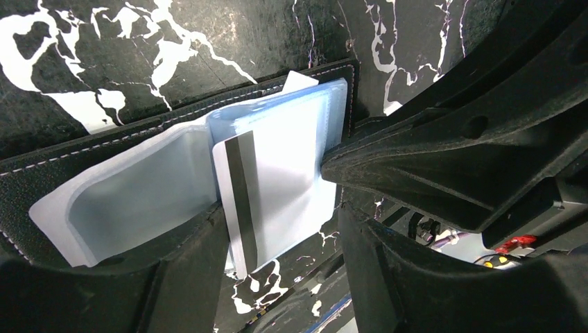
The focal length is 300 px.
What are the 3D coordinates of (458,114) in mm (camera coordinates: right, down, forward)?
(60, -19, 106)

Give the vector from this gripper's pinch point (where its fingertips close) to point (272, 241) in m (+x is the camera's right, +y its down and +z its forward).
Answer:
(-0.007, 0.022, 0.014)

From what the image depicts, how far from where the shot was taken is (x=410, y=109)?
0.127 meters

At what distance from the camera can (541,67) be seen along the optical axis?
8.3 cm

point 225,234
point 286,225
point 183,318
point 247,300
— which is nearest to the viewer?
point 183,318

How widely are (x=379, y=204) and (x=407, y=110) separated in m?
0.136

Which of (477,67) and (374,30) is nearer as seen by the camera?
(477,67)

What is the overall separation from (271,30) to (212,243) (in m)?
0.087

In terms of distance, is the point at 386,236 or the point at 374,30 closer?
the point at 386,236

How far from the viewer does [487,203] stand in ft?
0.407

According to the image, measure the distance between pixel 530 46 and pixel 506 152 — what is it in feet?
0.135

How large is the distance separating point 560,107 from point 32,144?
0.499 ft

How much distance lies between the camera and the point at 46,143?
95 millimetres

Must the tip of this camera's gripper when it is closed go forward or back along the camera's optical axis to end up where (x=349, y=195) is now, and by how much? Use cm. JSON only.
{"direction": "forward", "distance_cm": 6.6}

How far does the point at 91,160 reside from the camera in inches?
4.09

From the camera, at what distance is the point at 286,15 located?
0.395ft

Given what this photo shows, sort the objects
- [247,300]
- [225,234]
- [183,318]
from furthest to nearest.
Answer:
1. [247,300]
2. [225,234]
3. [183,318]

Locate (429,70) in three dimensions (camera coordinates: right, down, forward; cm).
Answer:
(9.3, -6.5, 19.7)

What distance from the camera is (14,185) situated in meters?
0.095

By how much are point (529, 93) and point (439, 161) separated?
0.049 meters

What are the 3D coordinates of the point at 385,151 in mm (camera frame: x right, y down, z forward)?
(42, -8, 129)

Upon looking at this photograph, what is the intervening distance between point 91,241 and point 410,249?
0.371 feet

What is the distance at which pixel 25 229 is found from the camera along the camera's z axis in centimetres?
10.3

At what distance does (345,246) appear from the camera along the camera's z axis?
0.134m

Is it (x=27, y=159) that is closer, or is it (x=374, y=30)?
(x=27, y=159)

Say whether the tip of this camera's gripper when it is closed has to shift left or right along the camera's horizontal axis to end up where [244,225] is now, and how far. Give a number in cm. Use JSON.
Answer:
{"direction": "left", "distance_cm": 1.9}

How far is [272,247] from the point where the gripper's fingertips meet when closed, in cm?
3.0
